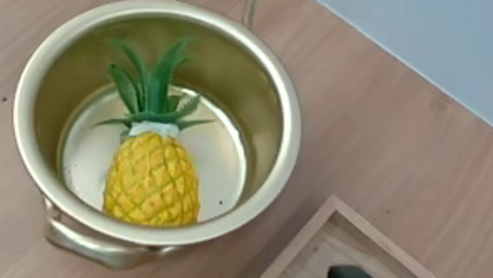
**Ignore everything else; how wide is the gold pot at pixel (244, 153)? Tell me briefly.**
About 16.2cm, judging by the image.

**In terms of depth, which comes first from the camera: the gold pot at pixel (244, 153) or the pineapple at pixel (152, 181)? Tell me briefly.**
I'd say the pineapple.

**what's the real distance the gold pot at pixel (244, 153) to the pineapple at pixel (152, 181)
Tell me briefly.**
approx 9.1cm

